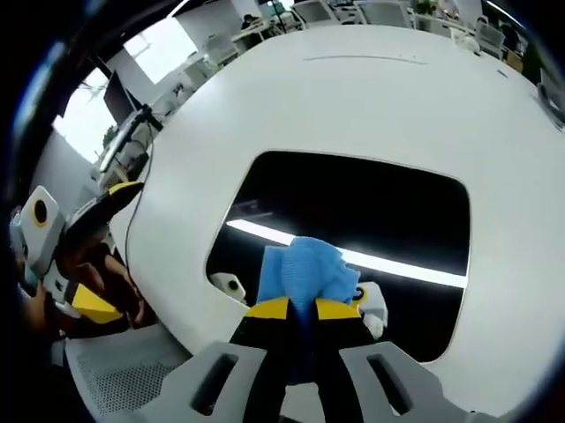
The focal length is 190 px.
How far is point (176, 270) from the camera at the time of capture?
18.8cm

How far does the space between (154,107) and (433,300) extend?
5.20 m

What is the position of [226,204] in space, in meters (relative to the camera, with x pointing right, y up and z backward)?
(-0.076, 0.013, -0.200)

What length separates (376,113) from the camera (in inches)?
7.40

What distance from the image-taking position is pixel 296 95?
25.6 cm

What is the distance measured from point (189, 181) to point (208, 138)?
0.09 metres

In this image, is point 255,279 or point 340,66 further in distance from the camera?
point 340,66

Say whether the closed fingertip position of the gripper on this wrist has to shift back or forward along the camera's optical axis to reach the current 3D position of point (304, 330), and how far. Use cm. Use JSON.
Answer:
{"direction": "back", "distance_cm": 3.6}

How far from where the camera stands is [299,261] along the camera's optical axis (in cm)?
11.5

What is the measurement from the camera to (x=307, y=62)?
0.32m

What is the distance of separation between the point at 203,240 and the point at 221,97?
0.38 metres

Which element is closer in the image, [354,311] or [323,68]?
[354,311]

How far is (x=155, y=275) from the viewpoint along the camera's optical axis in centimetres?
19.8

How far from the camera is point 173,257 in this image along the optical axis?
197 millimetres

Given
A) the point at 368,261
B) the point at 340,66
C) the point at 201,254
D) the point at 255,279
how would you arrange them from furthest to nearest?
the point at 340,66, the point at 201,254, the point at 255,279, the point at 368,261

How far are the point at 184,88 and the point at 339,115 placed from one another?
4938mm

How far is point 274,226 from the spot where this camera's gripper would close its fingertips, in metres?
0.06

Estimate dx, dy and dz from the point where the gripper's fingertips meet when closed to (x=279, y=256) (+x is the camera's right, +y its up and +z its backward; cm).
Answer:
(-2.2, 2.6, -0.4)

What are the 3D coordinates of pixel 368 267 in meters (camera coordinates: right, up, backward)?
(0.054, -0.038, -0.124)

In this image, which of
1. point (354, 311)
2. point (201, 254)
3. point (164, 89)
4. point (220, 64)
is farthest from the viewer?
point (164, 89)

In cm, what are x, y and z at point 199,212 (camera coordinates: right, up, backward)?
(-11.8, 0.4, -21.1)

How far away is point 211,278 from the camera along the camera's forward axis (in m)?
0.16

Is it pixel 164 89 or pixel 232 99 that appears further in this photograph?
pixel 164 89

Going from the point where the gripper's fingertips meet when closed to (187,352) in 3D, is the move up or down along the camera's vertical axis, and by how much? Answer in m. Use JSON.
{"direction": "down", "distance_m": 0.095}

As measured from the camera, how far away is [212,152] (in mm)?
259

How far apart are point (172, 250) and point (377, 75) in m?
0.42
